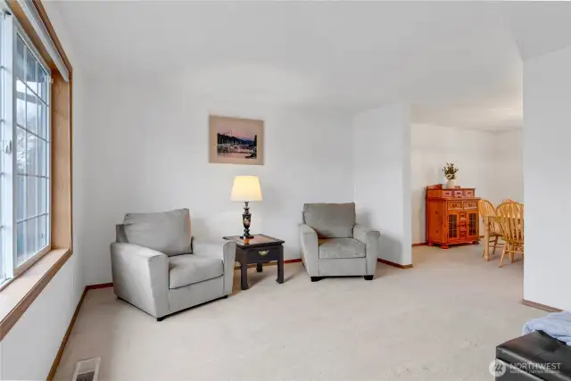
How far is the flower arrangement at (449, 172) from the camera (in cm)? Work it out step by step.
Opposite edges: (450, 162), (450, 179)
Real size ≈ 31.7 cm
Apparent size = 179 − 162 = 17 px
Focal length ≈ 350 px
Depth = focal length × real size ÷ apparent size = 350 × 31.7 ÷ 17 = 652.6 cm
